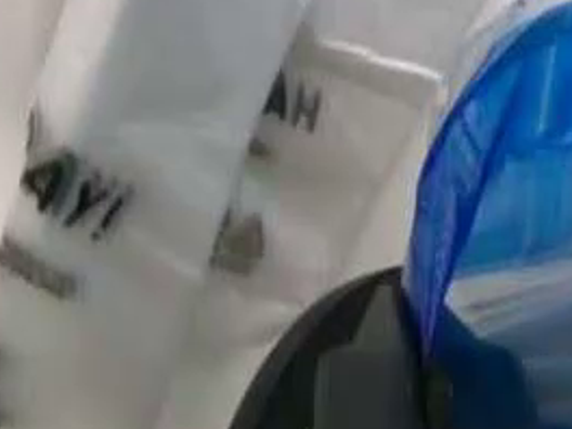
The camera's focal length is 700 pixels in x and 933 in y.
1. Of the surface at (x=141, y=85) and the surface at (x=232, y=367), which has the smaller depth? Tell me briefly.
I'd say the surface at (x=141, y=85).
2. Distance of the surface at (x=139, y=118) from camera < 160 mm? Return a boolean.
false
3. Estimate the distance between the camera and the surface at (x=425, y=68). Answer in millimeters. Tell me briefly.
Maybe 347 mm.
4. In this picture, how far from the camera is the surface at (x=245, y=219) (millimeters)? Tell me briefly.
I'd estimate 351 mm.
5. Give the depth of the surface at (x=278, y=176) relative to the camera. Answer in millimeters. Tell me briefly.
It's 345 mm away.
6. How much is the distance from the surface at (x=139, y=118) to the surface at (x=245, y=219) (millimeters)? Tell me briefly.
They're about 126 mm apart.
